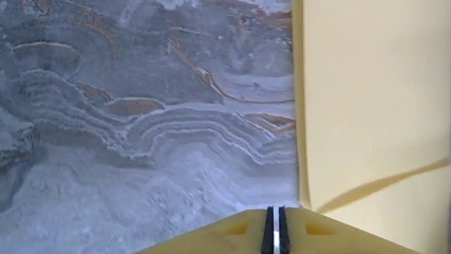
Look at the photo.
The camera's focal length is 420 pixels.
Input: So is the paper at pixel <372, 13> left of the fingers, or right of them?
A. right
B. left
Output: A
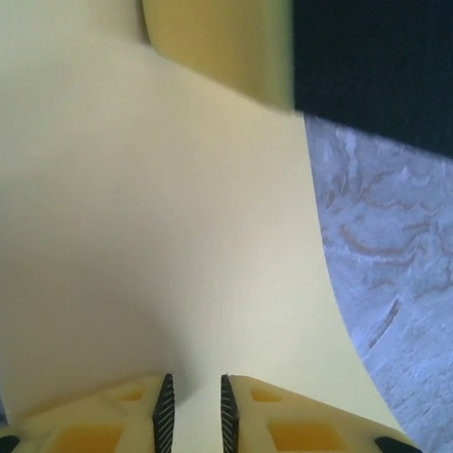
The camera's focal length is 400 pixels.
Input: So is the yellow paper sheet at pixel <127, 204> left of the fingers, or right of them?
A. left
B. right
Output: A
